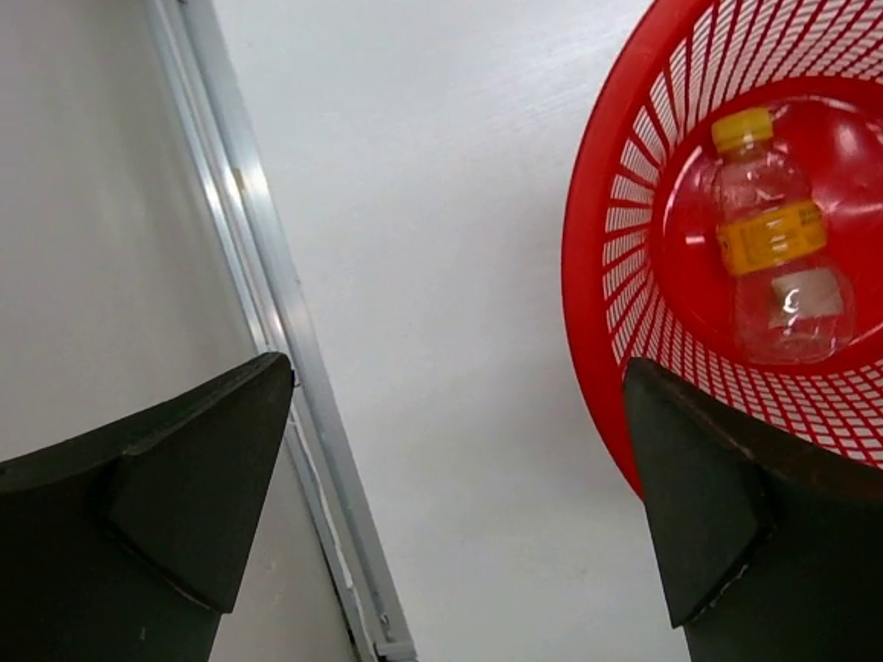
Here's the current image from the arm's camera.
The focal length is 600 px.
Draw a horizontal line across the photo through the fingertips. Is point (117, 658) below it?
Yes.
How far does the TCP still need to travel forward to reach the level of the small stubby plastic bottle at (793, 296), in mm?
Roughly 138 millimeters ahead of the tips.
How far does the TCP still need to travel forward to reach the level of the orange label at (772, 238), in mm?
Roughly 155 millimeters ahead of the tips.
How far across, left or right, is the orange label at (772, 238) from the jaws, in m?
It's 0.169 meters right.
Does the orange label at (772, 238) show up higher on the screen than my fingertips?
Yes.
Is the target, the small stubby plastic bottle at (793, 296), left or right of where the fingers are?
The small stubby plastic bottle at (793, 296)? right.
